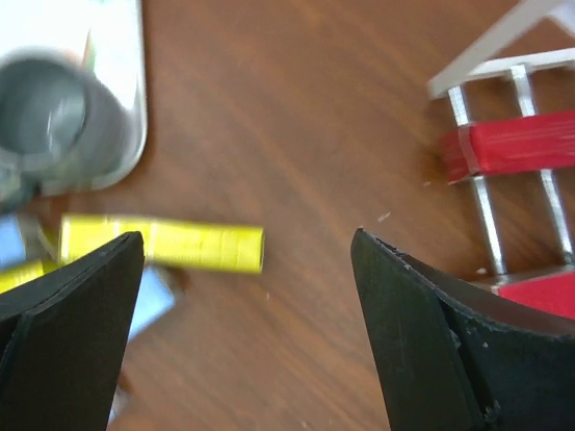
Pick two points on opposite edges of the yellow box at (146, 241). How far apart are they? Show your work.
True span ≈ 15.5 cm
Endpoints: (60, 237), (262, 248)
Span in the image = √((262 - 60)² + (248 - 237)²) = 202 px
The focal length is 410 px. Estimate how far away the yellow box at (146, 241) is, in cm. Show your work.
Distance = focal length · true span / span in the image = 410 · 15.5 / 202 = 31.5 cm
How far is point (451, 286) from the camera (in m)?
0.091
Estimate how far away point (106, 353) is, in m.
0.110
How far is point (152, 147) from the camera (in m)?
0.364
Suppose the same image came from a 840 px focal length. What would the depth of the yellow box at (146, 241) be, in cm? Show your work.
Distance = focal length · true span / span in the image = 840 · 15.5 / 202 = 64.5 cm
